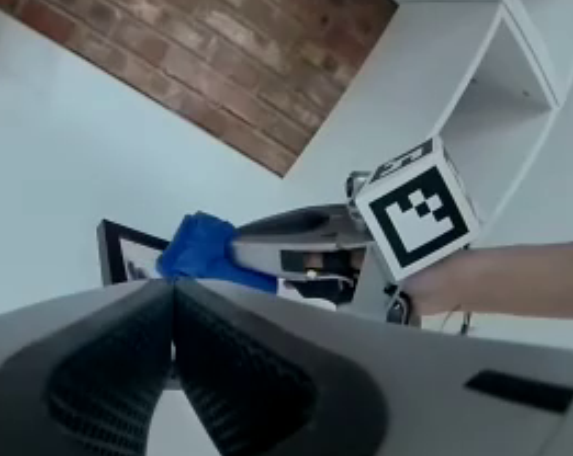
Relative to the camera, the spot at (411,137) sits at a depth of 48.0 cm.
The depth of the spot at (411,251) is 24.0 cm.
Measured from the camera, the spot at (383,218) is 23.7 cm away.
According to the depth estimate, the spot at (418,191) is 23.1 cm from the camera.
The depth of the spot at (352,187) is 30.0 cm.
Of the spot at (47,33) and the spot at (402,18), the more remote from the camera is the spot at (402,18).
